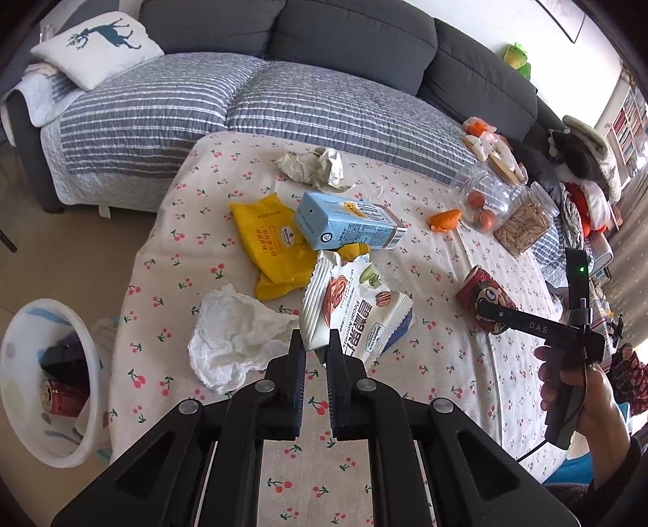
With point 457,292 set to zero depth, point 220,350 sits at -116 mm.
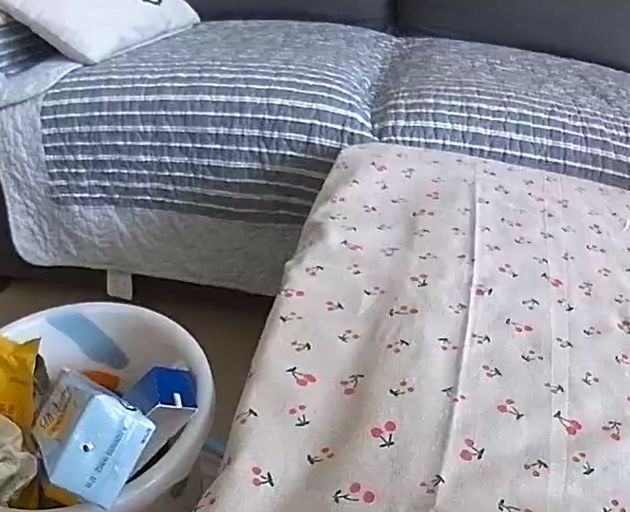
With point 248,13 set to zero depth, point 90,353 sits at -695 mm.
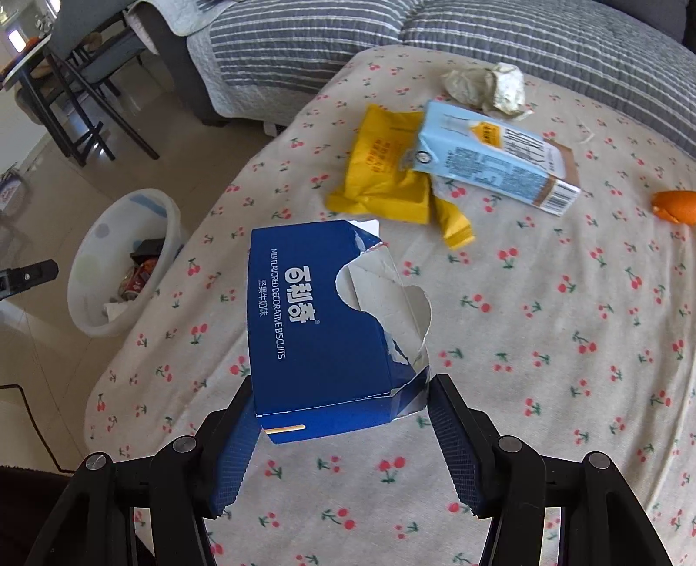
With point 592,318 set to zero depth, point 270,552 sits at -23 mm.
